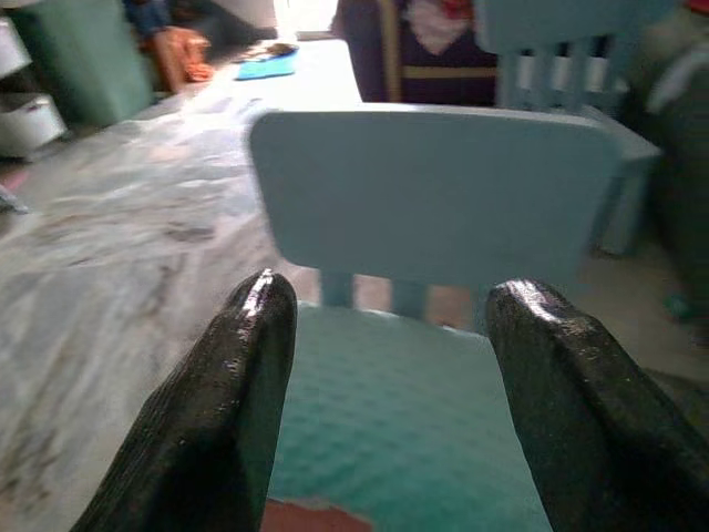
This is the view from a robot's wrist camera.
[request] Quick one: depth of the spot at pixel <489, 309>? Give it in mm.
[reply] 108mm
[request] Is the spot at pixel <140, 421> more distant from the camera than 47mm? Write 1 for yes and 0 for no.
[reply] 1
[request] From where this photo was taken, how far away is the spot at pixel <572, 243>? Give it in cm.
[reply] 44.3cm
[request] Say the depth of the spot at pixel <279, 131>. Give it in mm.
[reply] 480mm
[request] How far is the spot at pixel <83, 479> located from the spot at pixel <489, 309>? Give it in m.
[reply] 1.032m
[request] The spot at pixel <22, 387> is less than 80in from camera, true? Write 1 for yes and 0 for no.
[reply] 1
